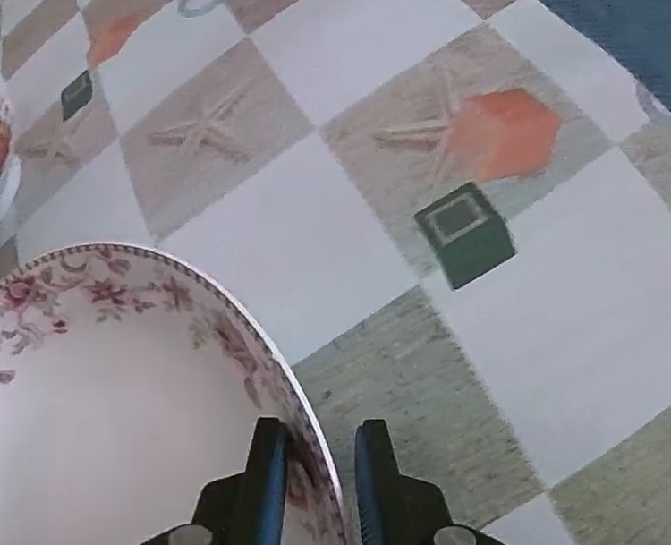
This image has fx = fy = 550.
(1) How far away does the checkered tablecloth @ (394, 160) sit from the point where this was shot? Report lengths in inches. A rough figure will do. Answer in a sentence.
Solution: In camera coordinates, the checkered tablecloth @ (394, 160) has a depth of 6 inches.
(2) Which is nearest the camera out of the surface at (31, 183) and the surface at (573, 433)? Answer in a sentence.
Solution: Measured from the camera, the closer of the surface at (31, 183) and the surface at (573, 433) is the surface at (573, 433).
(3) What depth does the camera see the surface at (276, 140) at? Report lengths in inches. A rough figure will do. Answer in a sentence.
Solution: Looking through the camera, the surface at (276, 140) is about 7 inches away.
